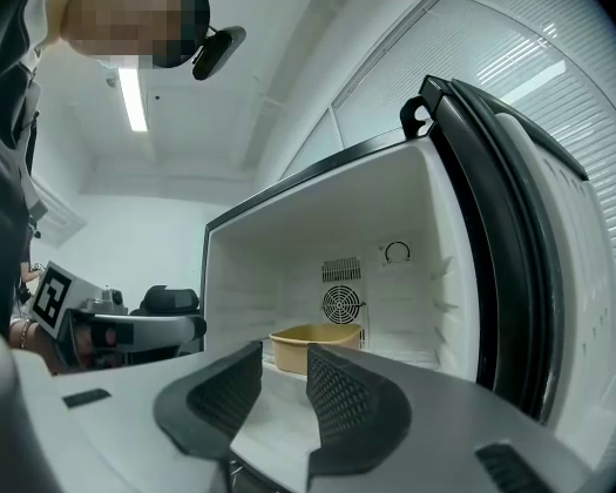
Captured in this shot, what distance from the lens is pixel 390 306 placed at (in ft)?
1.030

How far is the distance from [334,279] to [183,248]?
99.05 inches

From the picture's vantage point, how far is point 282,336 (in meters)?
0.265

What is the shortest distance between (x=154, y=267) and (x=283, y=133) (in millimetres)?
2448

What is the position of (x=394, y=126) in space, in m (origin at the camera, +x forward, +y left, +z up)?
(0.730, -0.420, 0.566)

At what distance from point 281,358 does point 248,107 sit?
2.702 meters

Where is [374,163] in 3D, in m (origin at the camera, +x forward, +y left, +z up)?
(0.177, -0.071, 0.087)

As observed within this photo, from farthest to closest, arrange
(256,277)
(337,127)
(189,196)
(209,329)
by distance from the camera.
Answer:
1. (189,196)
2. (337,127)
3. (256,277)
4. (209,329)

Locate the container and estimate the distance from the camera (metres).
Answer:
(319, 337), 0.327 metres

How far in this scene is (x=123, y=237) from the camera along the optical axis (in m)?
1.717

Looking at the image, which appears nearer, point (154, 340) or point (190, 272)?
point (154, 340)

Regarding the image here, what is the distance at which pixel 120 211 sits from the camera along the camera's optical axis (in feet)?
5.799

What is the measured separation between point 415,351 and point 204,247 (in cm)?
45.2

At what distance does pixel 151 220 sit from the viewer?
6.568 feet

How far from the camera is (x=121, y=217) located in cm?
175.8

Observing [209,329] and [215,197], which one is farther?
[215,197]

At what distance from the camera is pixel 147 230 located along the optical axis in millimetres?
1927

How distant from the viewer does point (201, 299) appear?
0.299m
